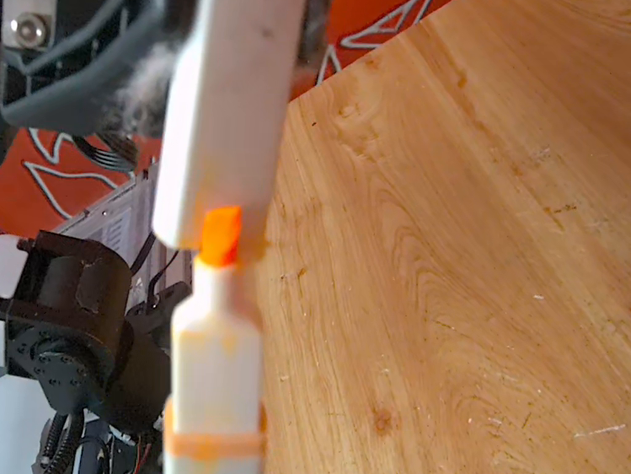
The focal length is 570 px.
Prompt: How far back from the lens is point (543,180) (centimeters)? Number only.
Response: 39.6

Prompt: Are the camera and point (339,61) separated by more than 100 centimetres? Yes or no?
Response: no

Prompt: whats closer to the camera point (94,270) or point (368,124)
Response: point (94,270)

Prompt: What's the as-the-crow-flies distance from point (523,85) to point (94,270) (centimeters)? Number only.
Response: 33.6

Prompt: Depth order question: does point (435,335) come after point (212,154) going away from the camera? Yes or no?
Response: yes

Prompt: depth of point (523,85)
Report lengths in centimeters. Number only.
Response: 45.2

